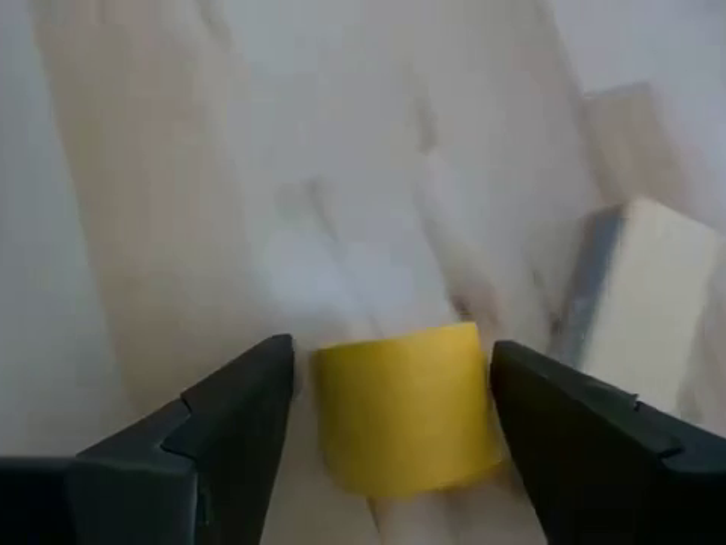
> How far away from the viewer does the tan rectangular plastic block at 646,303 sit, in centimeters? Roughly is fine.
The depth is 11cm.
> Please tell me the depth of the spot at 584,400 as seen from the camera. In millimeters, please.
Estimated at 76mm.
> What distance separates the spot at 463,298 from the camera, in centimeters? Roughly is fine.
Its depth is about 12cm.
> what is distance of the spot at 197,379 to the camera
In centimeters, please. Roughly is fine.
Somewhere near 10cm.
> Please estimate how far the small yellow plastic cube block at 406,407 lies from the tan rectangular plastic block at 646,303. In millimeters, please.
Close to 60mm.
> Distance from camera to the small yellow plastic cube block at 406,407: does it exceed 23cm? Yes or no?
no
